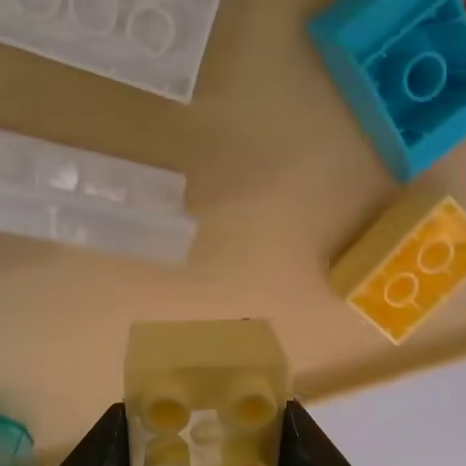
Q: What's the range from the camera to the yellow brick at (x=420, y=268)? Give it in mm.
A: 153
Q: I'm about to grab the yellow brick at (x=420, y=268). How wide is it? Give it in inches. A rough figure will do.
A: 2
